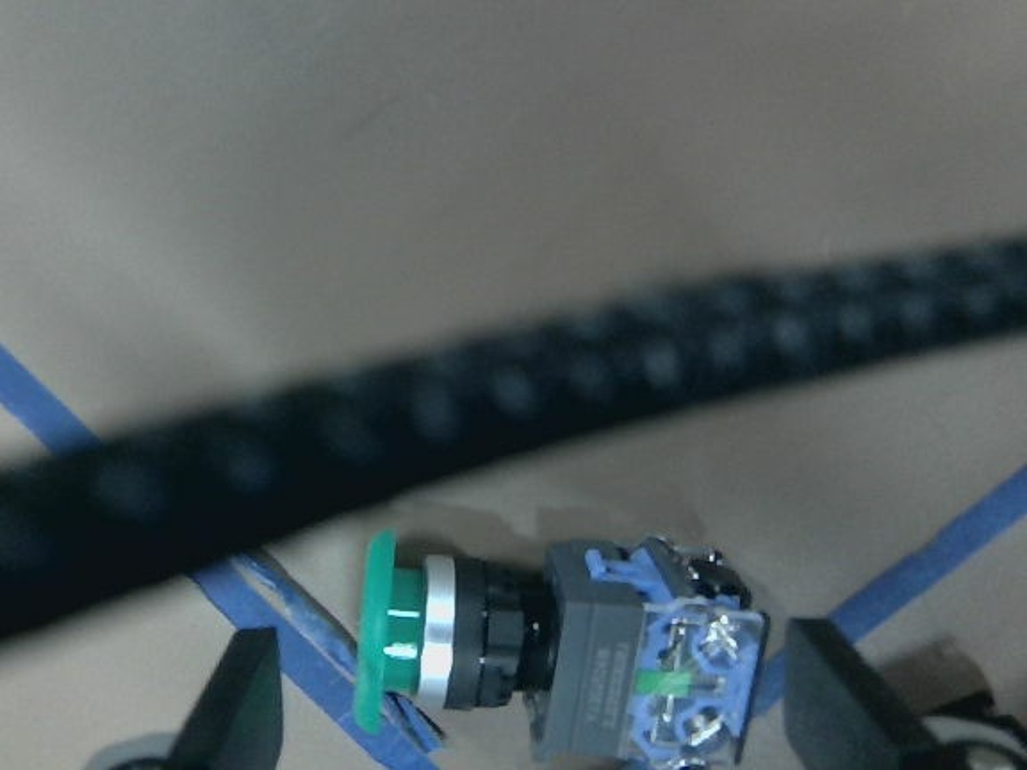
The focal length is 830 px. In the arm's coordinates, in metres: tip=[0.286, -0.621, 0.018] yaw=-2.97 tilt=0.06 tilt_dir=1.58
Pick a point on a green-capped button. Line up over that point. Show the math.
Green-capped button: pixel (553, 665)
Where the gripper would land: (524, 634)
Offset right in the image ≈ 0.005 m
Offset up in the image ≈ -0.006 m
Image right, in the arm's axes = (cos(yaw), sin(yaw)) = (cos(-2.97), sin(-2.97)) = (-0.985, -0.171)
Image up, in the arm's axes = (-sin(yaw), cos(yaw)) = (0.171, -0.985)
Move = offset right × image right + offset up × image up = 0.005 × (-0.985, -0.171) + (-0.006) × (0.171, -0.985) = (-0.006, 0.005) m
Target = tip + move = (0.286, -0.621) + (-0.006, 0.005) = (0.280, -0.616) m
Distance to move = √((-0.006)² + 0.005²) = 0.008 m
Lined up to begin with (within 0.02 m)? 0.008 < 0.02, so yes
